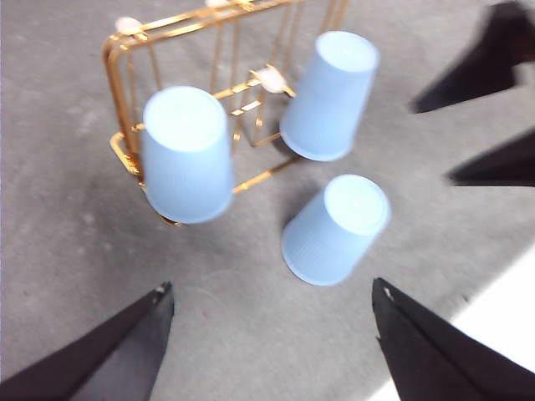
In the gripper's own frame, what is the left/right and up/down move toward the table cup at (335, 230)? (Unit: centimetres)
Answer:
Right by 4.9 centimetres, down by 5.8 centimetres.
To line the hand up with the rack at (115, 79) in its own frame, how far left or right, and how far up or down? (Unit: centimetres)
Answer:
Left by 11.7 centimetres, up by 5.6 centimetres.
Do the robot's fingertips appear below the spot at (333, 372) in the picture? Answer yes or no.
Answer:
No.
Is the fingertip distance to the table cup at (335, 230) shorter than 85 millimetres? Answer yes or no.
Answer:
No.
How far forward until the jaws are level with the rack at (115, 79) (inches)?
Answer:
7.5 inches.
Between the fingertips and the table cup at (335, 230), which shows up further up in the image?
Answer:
The table cup at (335, 230).
